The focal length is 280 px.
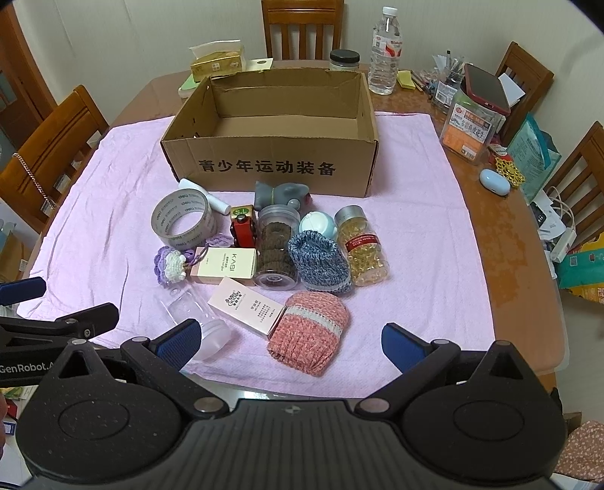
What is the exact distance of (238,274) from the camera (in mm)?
325

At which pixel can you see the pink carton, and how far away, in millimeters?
(247, 306), 300 millimeters

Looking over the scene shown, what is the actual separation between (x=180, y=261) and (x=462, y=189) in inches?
17.55

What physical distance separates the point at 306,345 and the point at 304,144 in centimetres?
23.2

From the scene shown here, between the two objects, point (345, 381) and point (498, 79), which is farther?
point (498, 79)

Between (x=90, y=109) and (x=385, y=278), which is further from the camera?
(x=90, y=109)

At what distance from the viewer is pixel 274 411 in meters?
0.055

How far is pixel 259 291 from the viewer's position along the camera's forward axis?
1.106ft

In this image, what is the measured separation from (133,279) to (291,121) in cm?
39.6

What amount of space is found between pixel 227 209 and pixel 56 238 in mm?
362

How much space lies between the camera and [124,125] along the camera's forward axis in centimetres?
57.5

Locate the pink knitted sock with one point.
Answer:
(310, 332)

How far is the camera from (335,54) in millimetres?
526

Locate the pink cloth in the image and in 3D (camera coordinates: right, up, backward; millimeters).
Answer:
[415,226], at (174, 45, -368)

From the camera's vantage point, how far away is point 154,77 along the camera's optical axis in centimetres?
130.8

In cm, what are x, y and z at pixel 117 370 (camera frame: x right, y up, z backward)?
(-5.9, -3.8, -7.7)

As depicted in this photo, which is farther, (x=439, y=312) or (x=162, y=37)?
(x=162, y=37)

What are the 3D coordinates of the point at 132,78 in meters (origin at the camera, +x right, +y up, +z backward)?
(-1.010, 1.140, -1.299)

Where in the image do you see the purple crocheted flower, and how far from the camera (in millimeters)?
(171, 268), 324 millimeters

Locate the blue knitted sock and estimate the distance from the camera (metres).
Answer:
(321, 264), 0.278 metres

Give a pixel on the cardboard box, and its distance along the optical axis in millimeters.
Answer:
(272, 166), 362 millimeters

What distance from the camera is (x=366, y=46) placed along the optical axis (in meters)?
1.081

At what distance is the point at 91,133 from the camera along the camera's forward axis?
1.985 feet
